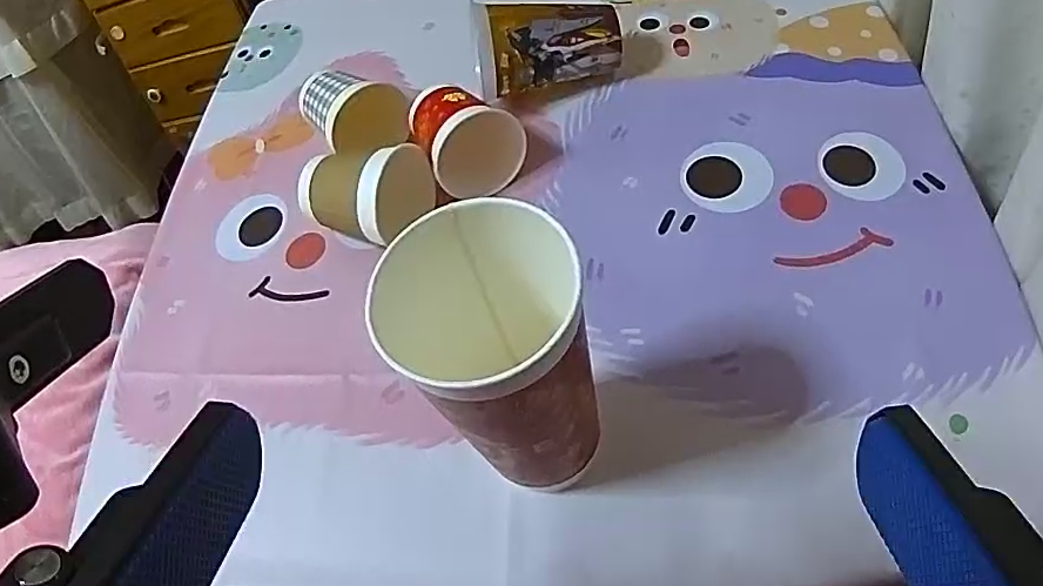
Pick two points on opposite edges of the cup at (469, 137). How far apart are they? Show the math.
Real size ≈ 6.4 cm
Edges: (431, 160), (510, 114)
Apparent size = sqrt((510 - 431)^2 + (160 - 114)^2) = 91 px
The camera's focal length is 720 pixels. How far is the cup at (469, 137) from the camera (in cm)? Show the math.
Depth = focal length * real size / apparent size = 720 * 6.4 / 91 = 50.6 cm
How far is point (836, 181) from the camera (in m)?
0.479
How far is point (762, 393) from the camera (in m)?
0.391
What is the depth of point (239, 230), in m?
0.549
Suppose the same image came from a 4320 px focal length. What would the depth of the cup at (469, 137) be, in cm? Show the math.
Depth = focal length * real size / apparent size = 4320 * 6.4 / 91 = 303.8 cm
